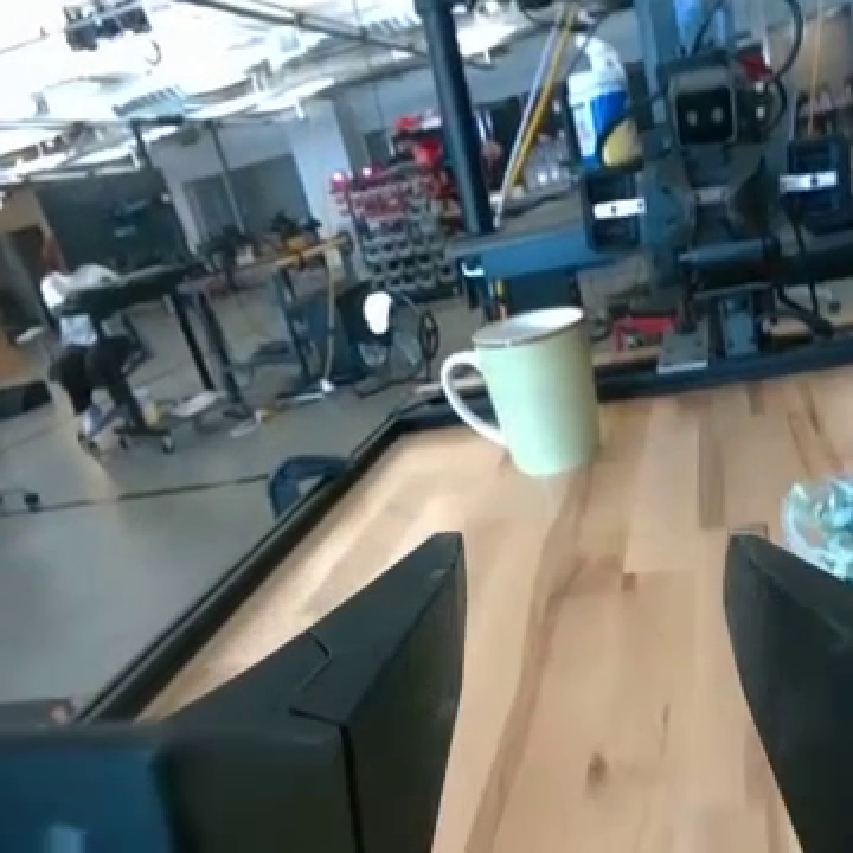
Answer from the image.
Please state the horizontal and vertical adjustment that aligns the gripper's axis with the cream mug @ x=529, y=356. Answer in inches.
It's 0.4 in to the left and 2.7 in down.
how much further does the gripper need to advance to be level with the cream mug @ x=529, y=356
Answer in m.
That'd be 0.389 m.
